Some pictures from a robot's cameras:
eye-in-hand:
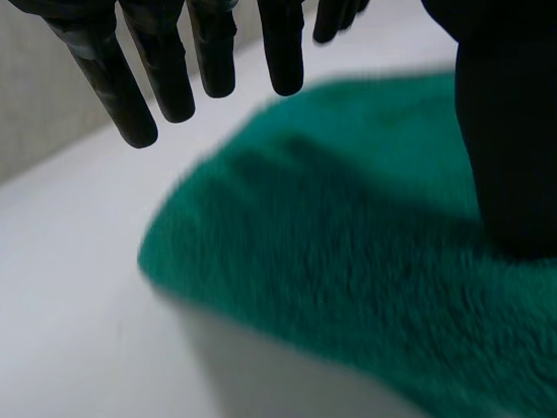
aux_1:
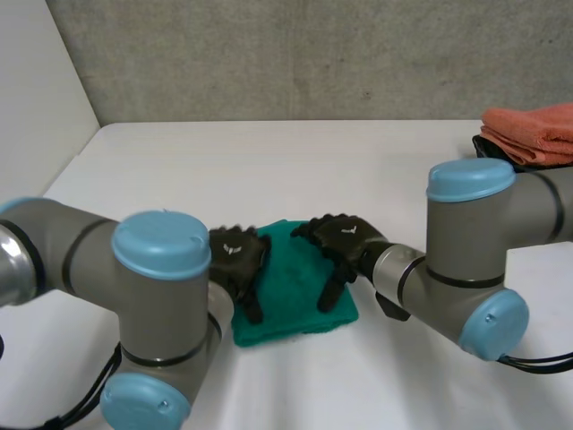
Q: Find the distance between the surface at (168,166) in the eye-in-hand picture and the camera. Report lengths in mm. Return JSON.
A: {"result_mm": 382}
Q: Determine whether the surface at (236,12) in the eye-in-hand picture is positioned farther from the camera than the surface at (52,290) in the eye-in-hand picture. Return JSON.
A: {"result": true}
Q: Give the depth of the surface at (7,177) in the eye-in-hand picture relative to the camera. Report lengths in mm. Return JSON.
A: {"result_mm": 614}
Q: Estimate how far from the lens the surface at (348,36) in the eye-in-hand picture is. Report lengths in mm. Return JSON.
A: {"result_mm": 501}
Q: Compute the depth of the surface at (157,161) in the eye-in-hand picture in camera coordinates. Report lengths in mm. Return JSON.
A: {"result_mm": 404}
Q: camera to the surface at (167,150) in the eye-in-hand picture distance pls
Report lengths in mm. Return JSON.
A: {"result_mm": 422}
